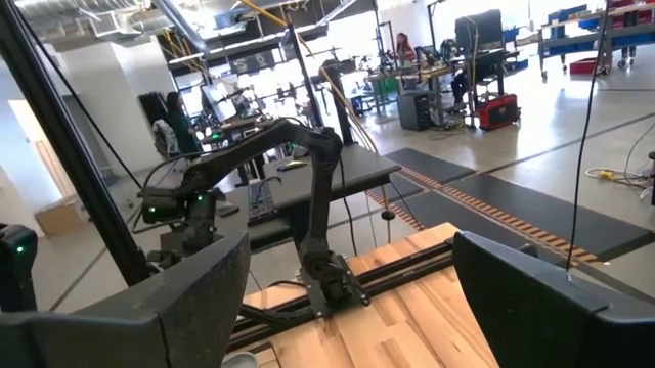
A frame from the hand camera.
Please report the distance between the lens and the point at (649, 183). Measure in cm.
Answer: 242.6 cm, roughly.
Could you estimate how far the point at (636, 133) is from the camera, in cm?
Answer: Maybe 321.6 cm.
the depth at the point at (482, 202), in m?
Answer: Looks like 2.764 m.
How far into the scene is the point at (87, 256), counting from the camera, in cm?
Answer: Close to 375.4 cm.
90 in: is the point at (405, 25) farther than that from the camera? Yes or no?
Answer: yes
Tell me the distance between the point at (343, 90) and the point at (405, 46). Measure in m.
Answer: I'd say 4.095 m.
